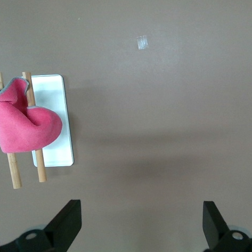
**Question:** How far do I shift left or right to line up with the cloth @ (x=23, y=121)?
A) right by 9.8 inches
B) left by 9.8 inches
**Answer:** B) left by 9.8 inches

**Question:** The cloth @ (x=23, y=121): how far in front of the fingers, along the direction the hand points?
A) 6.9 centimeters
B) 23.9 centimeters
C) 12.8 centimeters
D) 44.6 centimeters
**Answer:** B) 23.9 centimeters

